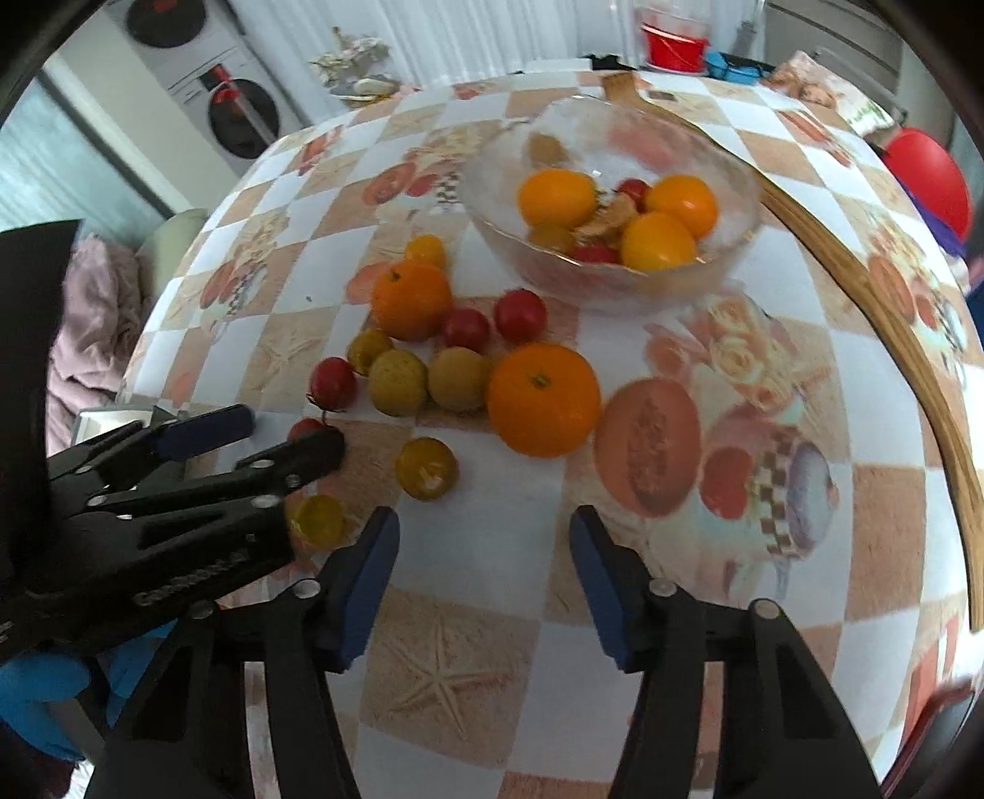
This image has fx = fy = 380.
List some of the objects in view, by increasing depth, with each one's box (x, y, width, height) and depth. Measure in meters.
- red cherry tomato: [700, 447, 53, 73], 0.116 m
- orange tangerine: [621, 212, 76, 60], 0.120 m
- red cherry tomato: [570, 242, 51, 22], 0.135 m
- yellow cherry tomato: [292, 495, 54, 54], 0.136 m
- red cherry tomato: [494, 289, 53, 55], 0.141 m
- orange tangerine: [517, 168, 80, 62], 0.142 m
- red cherry tomato: [616, 178, 34, 35], 0.145 m
- red cherry tomato: [443, 308, 48, 46], 0.145 m
- red cherry tomato: [308, 357, 49, 54], 0.154 m
- clear glass bowl: [458, 96, 303, 218], 0.155 m
- yellow cherry tomato: [404, 234, 43, 35], 0.167 m
- red cherry tomato: [405, 173, 33, 24], 0.219 m

